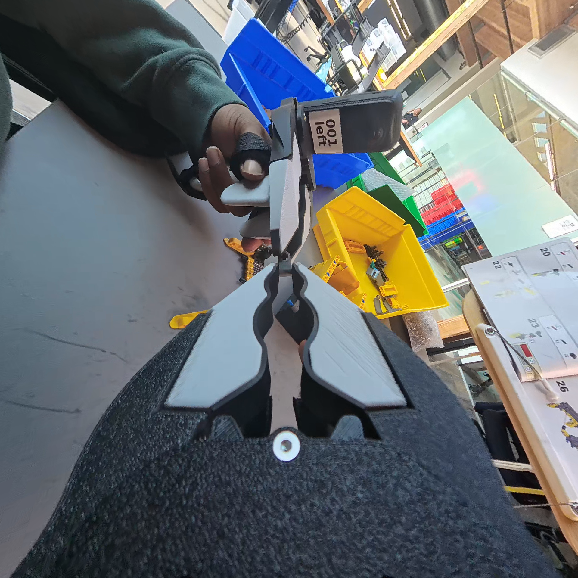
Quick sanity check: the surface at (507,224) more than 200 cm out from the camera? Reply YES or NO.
YES
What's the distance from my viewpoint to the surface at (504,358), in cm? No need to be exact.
Around 31 cm.
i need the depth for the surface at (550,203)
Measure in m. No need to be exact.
Close to 3.37 m.
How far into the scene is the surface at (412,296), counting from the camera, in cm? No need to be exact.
57 cm or so.
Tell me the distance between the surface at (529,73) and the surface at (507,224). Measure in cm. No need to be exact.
That's roughly 252 cm.
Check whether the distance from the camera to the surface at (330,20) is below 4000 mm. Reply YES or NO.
YES
